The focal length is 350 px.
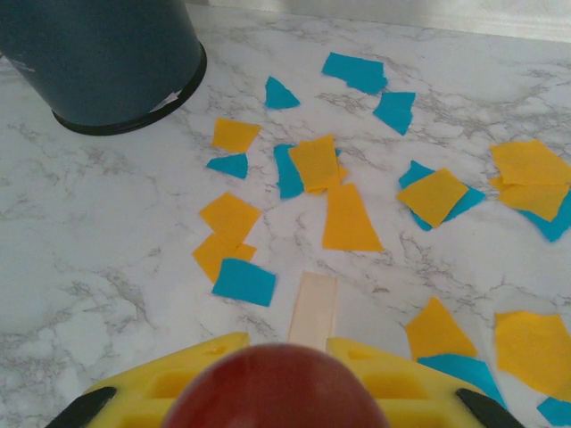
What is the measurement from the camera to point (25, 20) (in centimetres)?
33.1

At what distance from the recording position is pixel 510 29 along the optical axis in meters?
0.452

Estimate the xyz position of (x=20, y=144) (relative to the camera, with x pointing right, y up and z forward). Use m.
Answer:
(-0.358, 0.099, 0.470)

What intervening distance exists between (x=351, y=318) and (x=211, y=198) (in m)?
0.194

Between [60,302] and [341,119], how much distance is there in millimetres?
360

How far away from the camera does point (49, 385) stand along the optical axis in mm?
304

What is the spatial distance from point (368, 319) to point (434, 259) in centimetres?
8.3

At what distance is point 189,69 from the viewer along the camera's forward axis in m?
0.465

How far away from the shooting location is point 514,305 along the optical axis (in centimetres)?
29.1

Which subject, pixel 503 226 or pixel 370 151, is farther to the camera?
pixel 370 151

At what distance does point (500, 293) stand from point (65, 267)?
0.418 meters

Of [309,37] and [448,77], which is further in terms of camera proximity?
[309,37]

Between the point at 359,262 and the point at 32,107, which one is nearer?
the point at 359,262

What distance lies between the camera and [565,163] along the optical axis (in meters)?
0.350

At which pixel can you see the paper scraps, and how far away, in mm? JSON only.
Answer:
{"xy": [348, 218], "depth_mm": 351}

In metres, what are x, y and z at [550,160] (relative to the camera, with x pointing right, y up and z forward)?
(0.270, 0.057, 0.354)

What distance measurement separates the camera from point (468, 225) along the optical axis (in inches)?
13.07

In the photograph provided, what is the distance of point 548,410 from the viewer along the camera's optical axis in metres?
0.252
